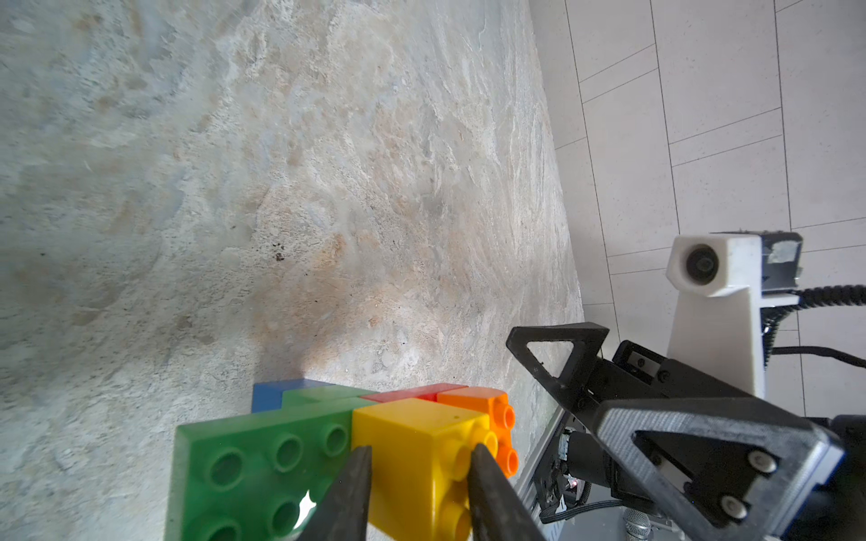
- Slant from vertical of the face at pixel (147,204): 90°
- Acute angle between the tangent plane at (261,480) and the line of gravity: 84°
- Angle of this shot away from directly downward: 50°
